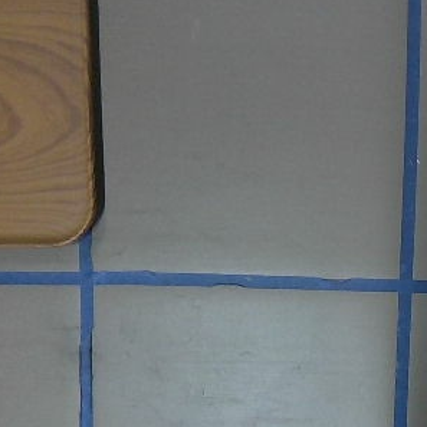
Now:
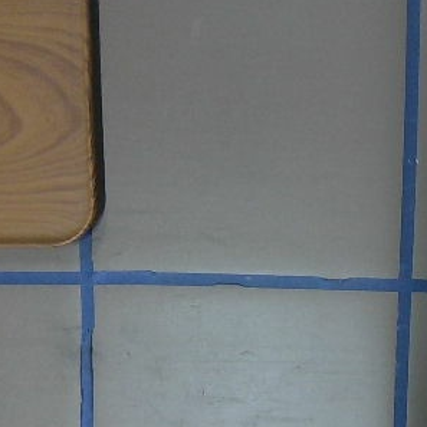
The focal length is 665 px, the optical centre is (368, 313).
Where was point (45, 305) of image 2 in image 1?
[44, 305]
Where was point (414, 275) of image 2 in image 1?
[415, 276]
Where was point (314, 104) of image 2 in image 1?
[314, 104]
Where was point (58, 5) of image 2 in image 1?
[57, 4]
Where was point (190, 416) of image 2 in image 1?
[190, 416]
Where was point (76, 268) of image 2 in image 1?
[76, 268]
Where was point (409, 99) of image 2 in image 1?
[409, 99]
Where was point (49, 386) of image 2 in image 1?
[48, 386]
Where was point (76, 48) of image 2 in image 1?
[76, 47]
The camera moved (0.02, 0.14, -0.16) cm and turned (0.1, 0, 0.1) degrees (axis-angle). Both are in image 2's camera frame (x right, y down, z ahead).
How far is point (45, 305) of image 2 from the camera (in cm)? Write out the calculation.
Match in image 1: (44, 305)
Lens distortion: small
With the camera's turn undone = (44, 305) rotated by (-0.1, 0, -0.1) degrees = (44, 307)
Parallax in y = 307 - 305 = 2 px, too small to triangulate
Depth by eye ≈ 50.5 cm
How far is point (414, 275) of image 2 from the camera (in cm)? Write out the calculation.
Match in image 1: (415, 276)
Lens distortion: small
With the camera's turn undone = (415, 276) rotated by (-0.1, 0, -0.1) degrees = (415, 277)
Parallax in y = 277 - 275 = 2 px, too small to triangulate
Depth by eye ≈ 49.9 cm
